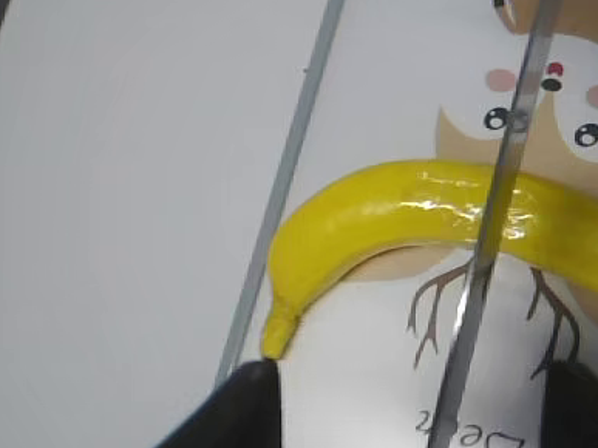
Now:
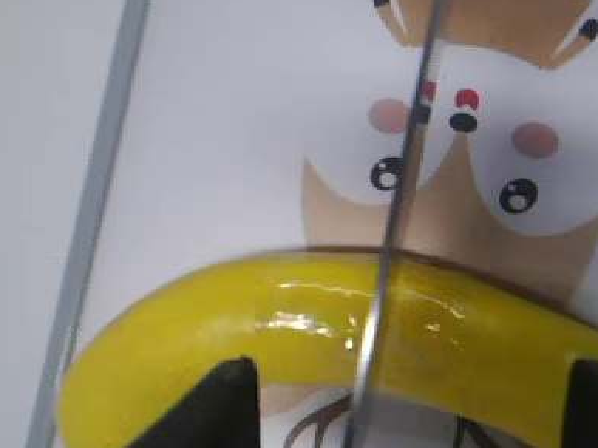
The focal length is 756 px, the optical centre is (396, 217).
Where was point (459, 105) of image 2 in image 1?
[549, 73]
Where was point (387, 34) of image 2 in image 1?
[501, 26]
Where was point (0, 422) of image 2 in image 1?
[227, 274]
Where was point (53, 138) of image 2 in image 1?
[275, 90]
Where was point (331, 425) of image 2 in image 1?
[447, 286]
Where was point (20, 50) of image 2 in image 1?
[259, 33]
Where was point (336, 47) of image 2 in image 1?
[466, 33]
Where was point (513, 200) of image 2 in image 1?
[584, 137]
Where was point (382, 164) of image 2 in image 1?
[492, 112]
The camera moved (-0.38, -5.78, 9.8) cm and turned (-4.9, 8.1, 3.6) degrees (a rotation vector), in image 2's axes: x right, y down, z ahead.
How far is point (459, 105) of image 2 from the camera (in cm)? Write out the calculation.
Same point in image 1: (549, 73)
Lens distortion: small
Without the rotation = (549, 73) rotated by (4.9, -8.1, -3.6) degrees = (431, 2)
Disparity in y = 2 - 105 = -103 px
Pixels from centre = 2 - 217 = -215 px
Depth = (focal length * move down - pixels from centre * move ahead) / disparity = (756 * (-5.78) - (-215) * 9.8) / (-103) = (-4369.68 - (-2107)) / (-103) = -2262.68 / (-103) = 22.0 cm
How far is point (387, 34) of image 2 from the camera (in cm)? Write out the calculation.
Same point in image 1: (501, 26)
Lens distortion: small
Without the rotation = (501, 26) rotated by (4.9, -8.1, -3.6) degrees = (380, -46)
Disparity in y = -46 - 34 = -80 px
Pixels from centre = -46 - 217 = -263 px
Depth = (focal length * move down - pixels from centre * move ahead) / disparity = (756 * (-5.78) - (-263) * 9.8) / (-80) = (-4369.68 - (-2577.4)) / (-80) = -1792.28 / (-80) = 22.4 cm
